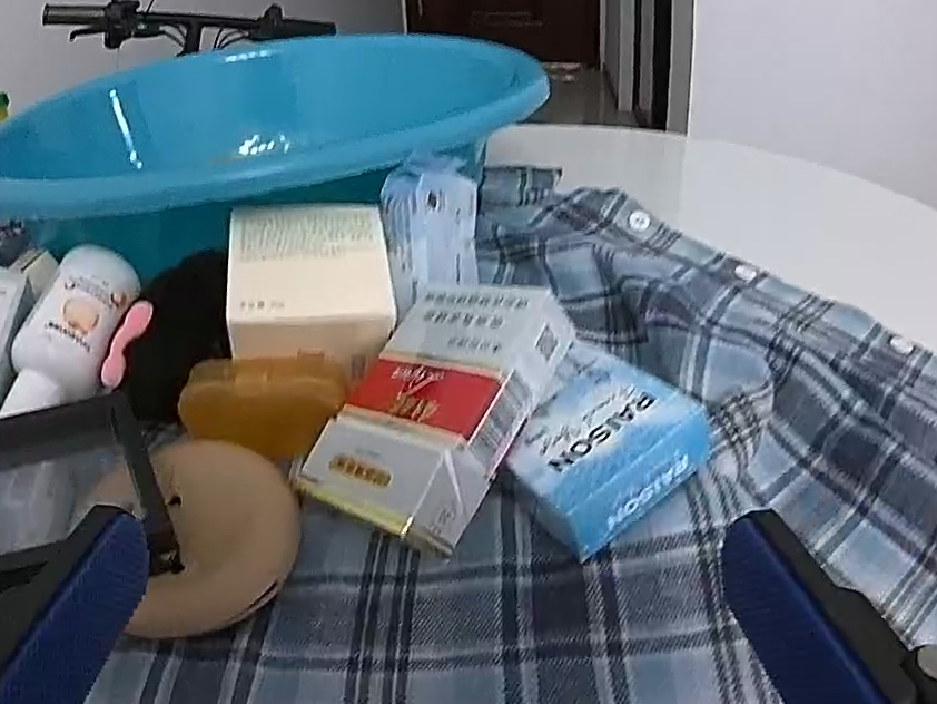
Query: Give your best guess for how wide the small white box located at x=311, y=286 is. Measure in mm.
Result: It's about 56 millimeters across.
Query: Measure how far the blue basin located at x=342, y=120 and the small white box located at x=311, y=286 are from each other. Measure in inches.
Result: Somewhere around 11.8 inches.
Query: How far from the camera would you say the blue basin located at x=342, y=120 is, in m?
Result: I'd estimate 0.499 meters.
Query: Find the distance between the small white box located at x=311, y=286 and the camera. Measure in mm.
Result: I'd say 232 millimeters.
